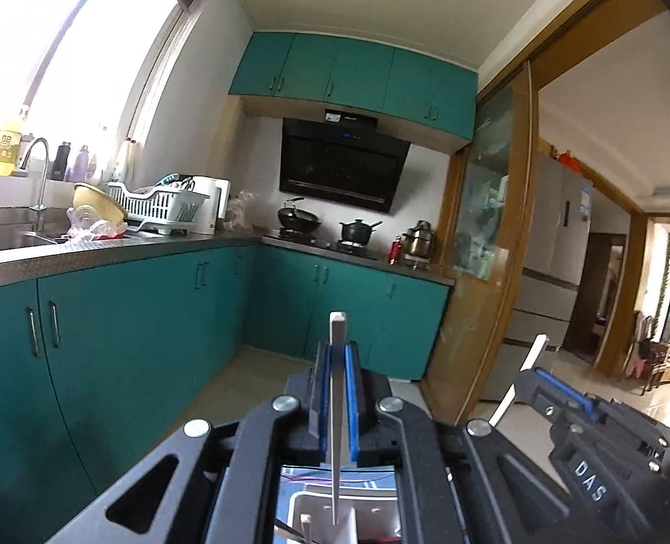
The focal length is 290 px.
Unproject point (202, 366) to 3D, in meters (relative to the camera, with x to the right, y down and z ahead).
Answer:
(-0.635, 0.451, 1.211)

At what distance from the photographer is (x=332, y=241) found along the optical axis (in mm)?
2229

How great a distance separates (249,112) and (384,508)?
257.9cm

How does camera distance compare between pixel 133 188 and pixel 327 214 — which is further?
pixel 327 214

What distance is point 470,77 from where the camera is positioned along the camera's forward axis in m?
1.639

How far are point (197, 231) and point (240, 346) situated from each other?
976mm

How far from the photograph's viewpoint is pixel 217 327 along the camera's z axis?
134.3 cm

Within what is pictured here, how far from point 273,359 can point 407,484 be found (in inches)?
75.25

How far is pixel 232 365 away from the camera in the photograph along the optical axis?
5.274ft

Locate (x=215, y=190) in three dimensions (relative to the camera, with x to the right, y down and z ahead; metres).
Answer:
(-0.539, -0.368, 1.176)

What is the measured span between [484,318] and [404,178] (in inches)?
54.61

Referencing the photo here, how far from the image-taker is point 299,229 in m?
1.980

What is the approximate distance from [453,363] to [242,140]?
231.6 cm

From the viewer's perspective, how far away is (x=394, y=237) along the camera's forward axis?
2.278 meters

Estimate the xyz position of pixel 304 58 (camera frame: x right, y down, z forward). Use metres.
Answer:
(-0.225, -1.584, 1.667)

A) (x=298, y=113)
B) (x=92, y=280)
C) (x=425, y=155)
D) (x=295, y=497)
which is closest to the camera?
(x=295, y=497)

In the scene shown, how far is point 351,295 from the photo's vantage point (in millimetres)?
1813

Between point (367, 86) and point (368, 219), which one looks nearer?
point (367, 86)

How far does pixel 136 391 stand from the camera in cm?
68.1

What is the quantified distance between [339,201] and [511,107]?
1448 mm

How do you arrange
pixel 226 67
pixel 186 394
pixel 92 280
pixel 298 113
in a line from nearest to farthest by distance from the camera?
pixel 92 280 → pixel 186 394 → pixel 226 67 → pixel 298 113

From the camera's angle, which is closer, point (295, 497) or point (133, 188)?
point (295, 497)

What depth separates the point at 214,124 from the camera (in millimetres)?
1717
